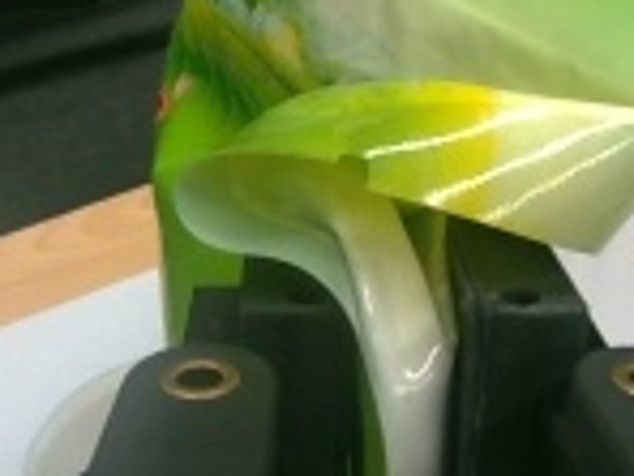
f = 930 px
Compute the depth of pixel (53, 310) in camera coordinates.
Close to 12.4 in.
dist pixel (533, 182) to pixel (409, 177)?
Around 0.5 in.
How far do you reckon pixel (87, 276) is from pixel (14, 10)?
It comes to 71.1 in.
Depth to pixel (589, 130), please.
Roughly 3.6 in.
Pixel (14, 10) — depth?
78.7 in from the camera.
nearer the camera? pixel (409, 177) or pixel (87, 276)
pixel (409, 177)
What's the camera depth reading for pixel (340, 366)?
Roughly 3.5 in.
